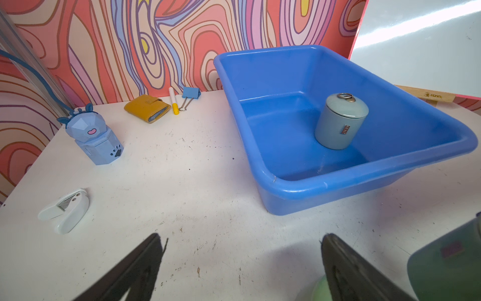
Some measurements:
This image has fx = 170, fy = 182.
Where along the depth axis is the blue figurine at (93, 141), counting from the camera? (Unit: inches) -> The camera is 12.4 inches from the blue figurine at (93, 141).
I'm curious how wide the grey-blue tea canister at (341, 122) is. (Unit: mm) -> 78 millimetres or so.
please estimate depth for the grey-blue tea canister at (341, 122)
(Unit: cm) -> Close to 32.5 centimetres.
